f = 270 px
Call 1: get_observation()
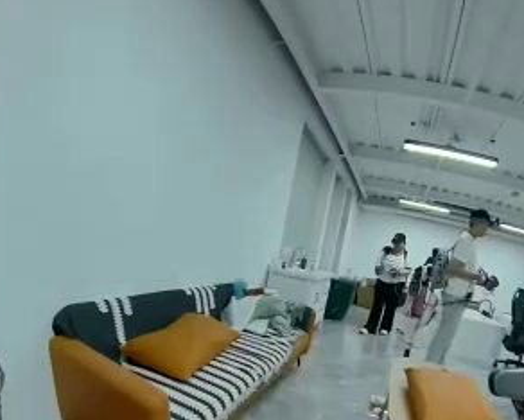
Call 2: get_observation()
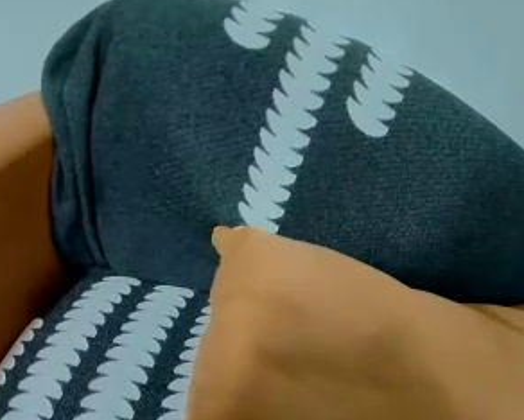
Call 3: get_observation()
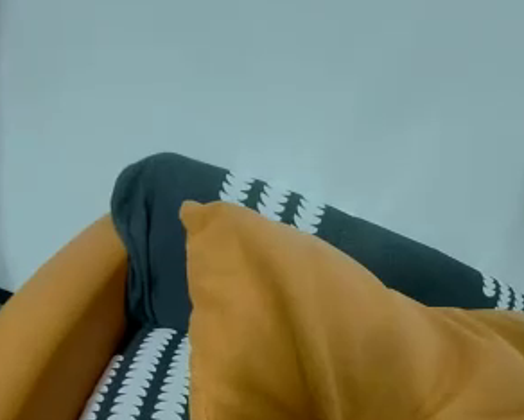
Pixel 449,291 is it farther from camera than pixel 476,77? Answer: yes
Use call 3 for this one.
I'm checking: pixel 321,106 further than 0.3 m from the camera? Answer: yes
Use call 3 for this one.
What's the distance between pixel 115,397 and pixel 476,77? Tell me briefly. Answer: ~0.80 m
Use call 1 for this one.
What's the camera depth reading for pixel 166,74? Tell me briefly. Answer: Roughly 1.50 m.
